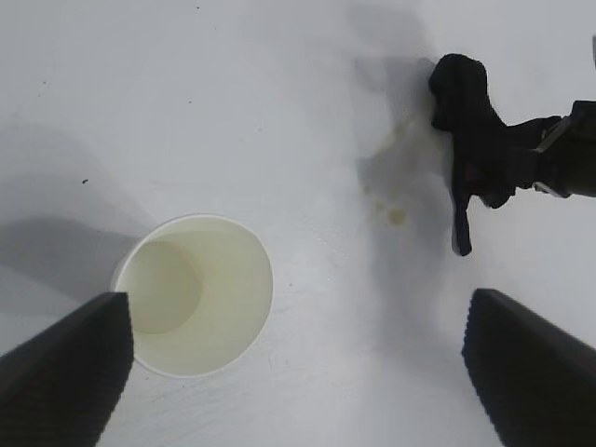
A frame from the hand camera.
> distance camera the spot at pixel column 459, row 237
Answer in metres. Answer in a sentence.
Relative to the camera, the spot at pixel column 459, row 237 sits at a depth of 0.381 m.
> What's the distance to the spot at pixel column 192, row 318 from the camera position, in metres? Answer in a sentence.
The spot at pixel column 192, row 318 appears at a camera distance of 0.264 m.
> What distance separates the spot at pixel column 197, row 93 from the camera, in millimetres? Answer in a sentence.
From where the picture was taken, the spot at pixel column 197, row 93 is about 289 mm away.
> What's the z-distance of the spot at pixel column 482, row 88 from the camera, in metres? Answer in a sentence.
The distance between the lens and the spot at pixel column 482, row 88 is 0.359 m.
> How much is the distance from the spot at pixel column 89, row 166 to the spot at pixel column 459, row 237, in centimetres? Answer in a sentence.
The 3D distance between the spot at pixel column 89, row 166 and the spot at pixel column 459, row 237 comes to 27.1 cm.
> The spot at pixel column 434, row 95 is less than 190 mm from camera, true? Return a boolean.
False
